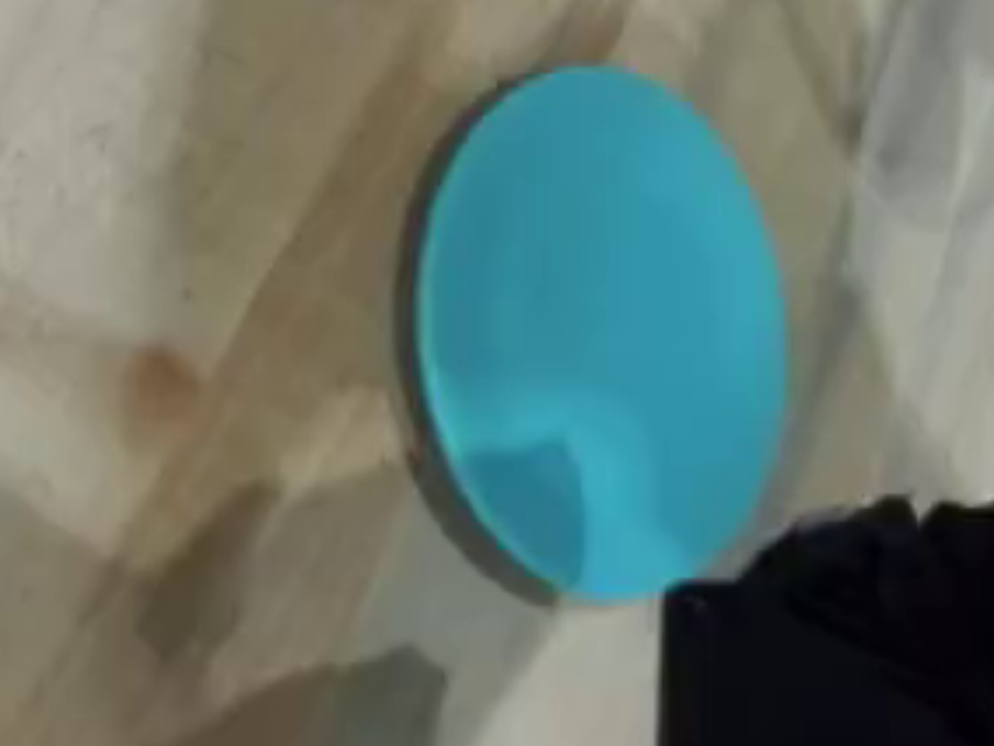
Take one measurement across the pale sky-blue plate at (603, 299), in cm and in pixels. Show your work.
True span ≈ 11.2 cm
Opposite edges: (559, 71), (640, 594)
Apparent span = √((640 − 559)² + (594 − 71)²) = 529 px
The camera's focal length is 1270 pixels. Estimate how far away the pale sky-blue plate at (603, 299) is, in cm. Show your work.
Depth = focal length × true span / apparent span = 1270 × 11.2 / 529 = 26.9 cm
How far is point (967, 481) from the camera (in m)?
0.407
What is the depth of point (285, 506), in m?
0.222
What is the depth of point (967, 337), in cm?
40.8
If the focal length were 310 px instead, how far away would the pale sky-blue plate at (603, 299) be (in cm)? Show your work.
Depth = focal length × true span / apparent span = 310 × 11.2 / 529 = 6.6 cm
